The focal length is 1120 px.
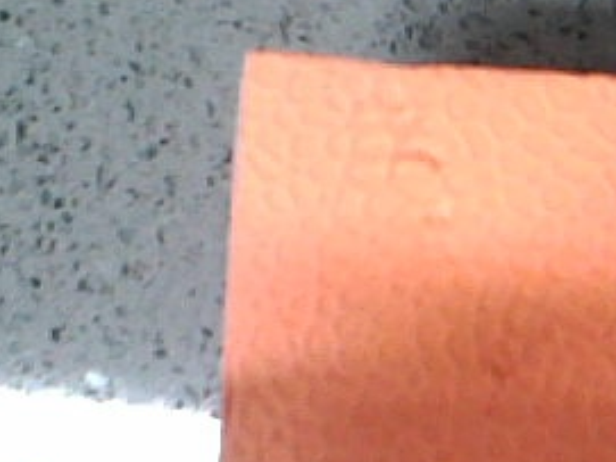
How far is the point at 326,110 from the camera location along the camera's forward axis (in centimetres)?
13.8

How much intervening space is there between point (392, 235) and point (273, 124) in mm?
20

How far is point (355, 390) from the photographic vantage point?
0.138 meters

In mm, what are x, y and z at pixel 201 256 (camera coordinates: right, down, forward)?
(-19, 5, 208)

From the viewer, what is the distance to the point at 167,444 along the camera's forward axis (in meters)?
0.211

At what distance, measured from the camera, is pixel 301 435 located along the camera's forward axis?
0.459ft

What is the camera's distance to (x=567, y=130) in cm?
13.2

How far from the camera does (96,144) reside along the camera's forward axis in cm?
21.2

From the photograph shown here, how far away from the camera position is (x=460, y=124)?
13.5 centimetres

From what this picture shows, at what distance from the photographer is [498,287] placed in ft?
0.440

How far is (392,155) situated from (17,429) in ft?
0.368

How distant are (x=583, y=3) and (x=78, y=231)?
0.100 metres

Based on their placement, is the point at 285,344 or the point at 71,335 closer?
the point at 285,344

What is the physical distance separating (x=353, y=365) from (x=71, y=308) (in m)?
0.090

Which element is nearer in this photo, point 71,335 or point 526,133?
point 526,133

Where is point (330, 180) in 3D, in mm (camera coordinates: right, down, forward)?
(3, -6, 138)

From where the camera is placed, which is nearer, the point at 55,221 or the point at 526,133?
the point at 526,133

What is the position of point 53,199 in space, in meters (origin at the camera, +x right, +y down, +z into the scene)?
(-0.046, -0.006, 0.214)

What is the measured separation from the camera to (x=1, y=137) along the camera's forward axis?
216mm

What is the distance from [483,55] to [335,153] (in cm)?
6.7

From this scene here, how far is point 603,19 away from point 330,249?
3.20 inches
